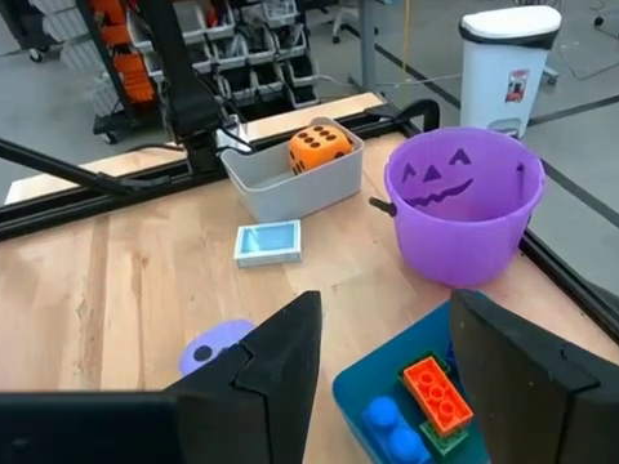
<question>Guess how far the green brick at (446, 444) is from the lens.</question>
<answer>Estimated at 36.8cm.</answer>
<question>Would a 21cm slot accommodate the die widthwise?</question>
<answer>Yes</answer>
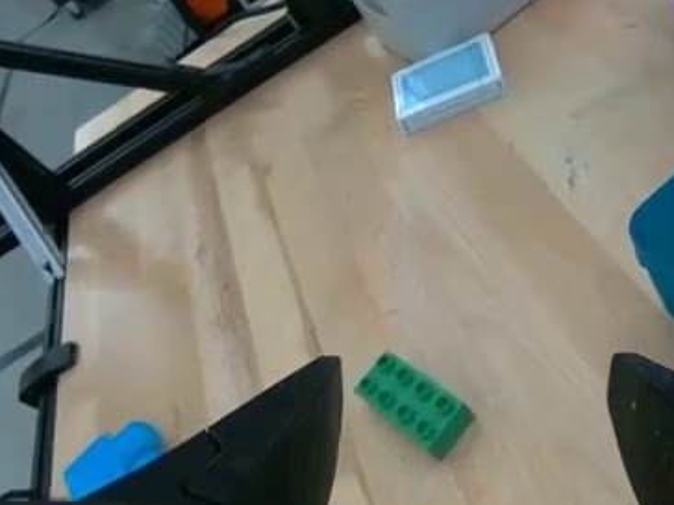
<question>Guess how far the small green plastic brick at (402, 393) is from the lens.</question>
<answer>Estimated at 33.4cm.</answer>
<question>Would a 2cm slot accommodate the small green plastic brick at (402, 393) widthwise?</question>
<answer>No</answer>
